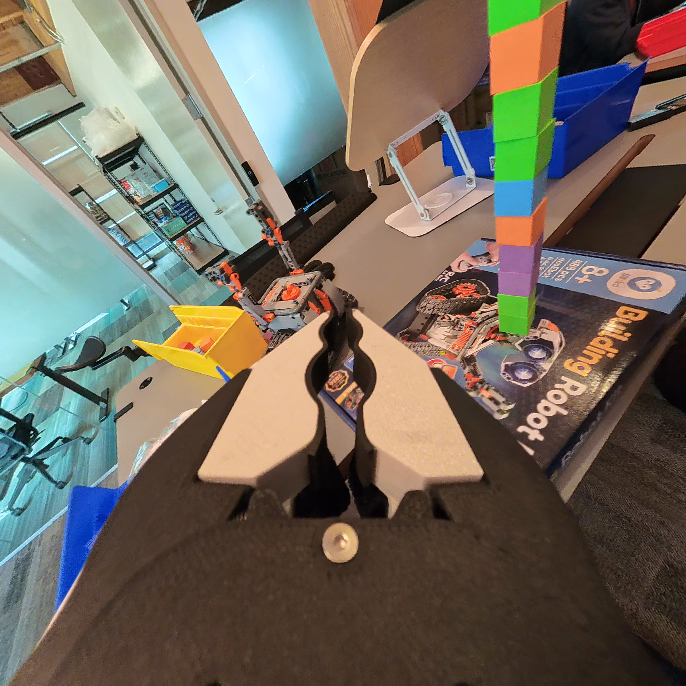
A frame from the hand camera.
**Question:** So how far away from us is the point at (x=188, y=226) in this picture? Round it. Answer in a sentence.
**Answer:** The camera sees the point at (x=188, y=226) at a depth of 14 ft.

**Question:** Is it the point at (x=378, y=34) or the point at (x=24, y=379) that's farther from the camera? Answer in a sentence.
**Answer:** Ranking the point at (x=378, y=34) and the point at (x=24, y=379) by depth, the farther comes out as the point at (x=24, y=379).

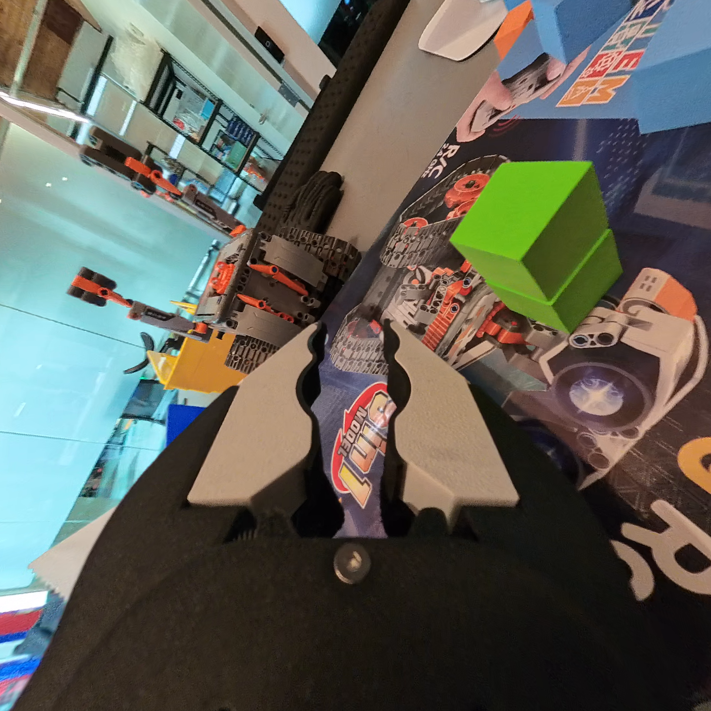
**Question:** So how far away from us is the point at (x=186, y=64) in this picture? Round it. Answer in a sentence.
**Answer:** The camera sees the point at (x=186, y=64) at a depth of 10 ft.

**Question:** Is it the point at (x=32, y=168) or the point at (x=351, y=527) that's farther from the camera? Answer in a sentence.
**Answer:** Ranking the point at (x=32, y=168) and the point at (x=351, y=527) by depth, the farther comes out as the point at (x=32, y=168).

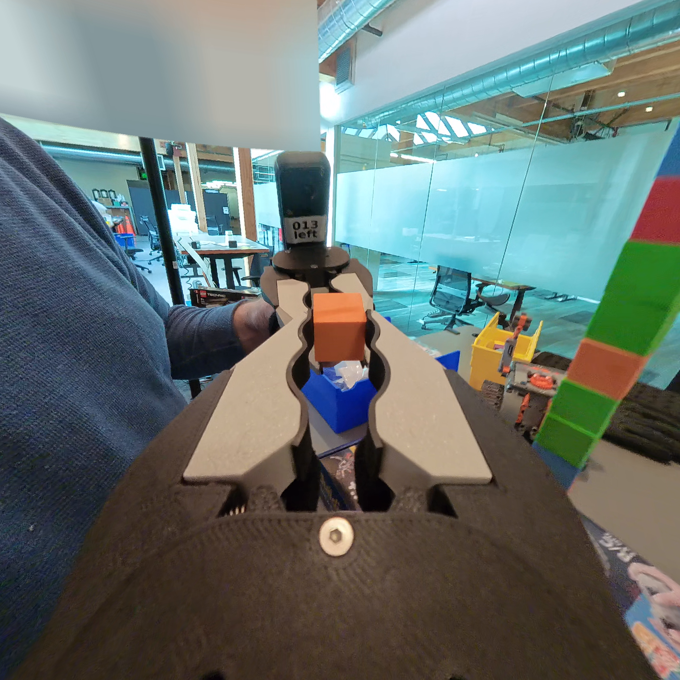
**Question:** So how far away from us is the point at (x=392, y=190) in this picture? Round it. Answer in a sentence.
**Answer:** The camera sees the point at (x=392, y=190) at a depth of 11 ft.

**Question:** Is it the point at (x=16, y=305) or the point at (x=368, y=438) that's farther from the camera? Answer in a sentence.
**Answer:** Ranking the point at (x=16, y=305) and the point at (x=368, y=438) by depth, the farther comes out as the point at (x=16, y=305).

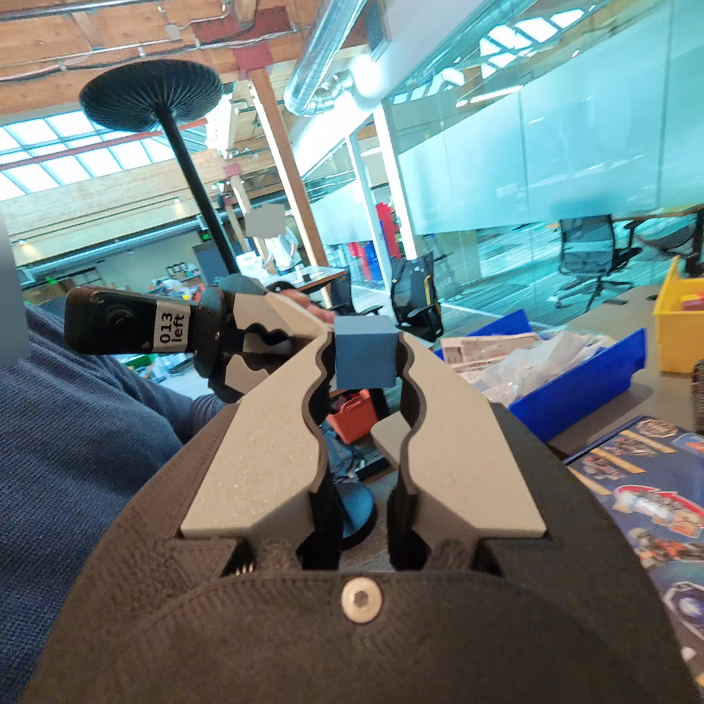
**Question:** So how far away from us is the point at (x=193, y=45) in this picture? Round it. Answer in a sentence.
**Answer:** The camera sees the point at (x=193, y=45) at a depth of 10 ft.

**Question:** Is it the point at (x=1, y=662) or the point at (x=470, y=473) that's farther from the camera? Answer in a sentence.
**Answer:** Ranking the point at (x=1, y=662) and the point at (x=470, y=473) by depth, the farther comes out as the point at (x=1, y=662).

